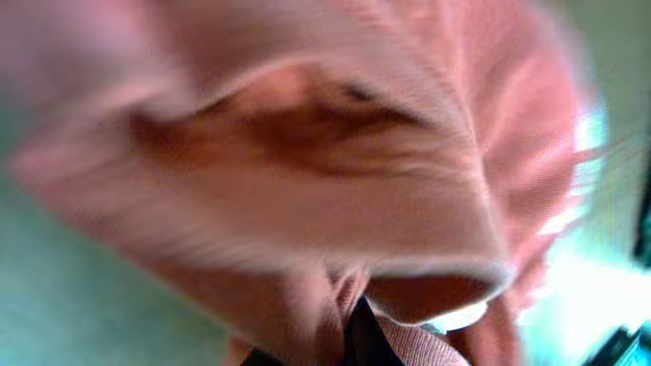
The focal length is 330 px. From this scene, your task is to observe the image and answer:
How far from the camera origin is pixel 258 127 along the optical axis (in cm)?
12.6

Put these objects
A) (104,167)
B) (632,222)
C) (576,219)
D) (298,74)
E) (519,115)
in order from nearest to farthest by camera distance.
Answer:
1. (104,167)
2. (298,74)
3. (519,115)
4. (576,219)
5. (632,222)

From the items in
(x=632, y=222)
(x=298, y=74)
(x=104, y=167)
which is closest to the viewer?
(x=104, y=167)

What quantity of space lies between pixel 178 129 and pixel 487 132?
16.5 cm

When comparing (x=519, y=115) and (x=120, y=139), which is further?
(x=519, y=115)

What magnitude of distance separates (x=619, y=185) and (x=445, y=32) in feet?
1.127

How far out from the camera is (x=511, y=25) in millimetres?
186

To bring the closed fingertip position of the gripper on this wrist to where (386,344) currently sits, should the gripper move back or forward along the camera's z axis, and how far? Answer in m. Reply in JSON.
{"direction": "back", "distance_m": 0.034}

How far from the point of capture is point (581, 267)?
13.86 inches

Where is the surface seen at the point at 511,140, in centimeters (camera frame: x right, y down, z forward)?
(11.6, -2.7, 20.6)

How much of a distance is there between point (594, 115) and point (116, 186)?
36.5cm

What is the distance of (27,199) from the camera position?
98 mm

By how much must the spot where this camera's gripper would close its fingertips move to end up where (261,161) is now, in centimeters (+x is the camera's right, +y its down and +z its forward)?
(-2.3, -4.2, 2.9)

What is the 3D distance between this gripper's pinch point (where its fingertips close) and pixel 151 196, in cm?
6.4

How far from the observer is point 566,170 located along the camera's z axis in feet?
0.803

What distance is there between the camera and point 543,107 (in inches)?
8.42

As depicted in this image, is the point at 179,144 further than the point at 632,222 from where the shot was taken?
No

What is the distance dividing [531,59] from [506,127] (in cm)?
4.3

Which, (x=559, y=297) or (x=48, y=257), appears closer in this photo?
(x=48, y=257)

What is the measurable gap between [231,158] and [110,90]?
0.042 m

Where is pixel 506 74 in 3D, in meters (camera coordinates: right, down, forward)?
(0.104, -0.063, 0.189)

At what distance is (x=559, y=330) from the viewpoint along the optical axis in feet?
1.169

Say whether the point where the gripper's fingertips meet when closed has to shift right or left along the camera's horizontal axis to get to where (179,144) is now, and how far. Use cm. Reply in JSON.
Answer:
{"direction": "left", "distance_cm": 5.0}

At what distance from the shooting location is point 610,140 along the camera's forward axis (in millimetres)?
323

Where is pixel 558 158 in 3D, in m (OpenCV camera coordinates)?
(0.168, -0.019, 0.236)

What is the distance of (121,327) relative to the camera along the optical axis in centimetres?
11.9

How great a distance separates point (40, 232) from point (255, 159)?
0.231ft
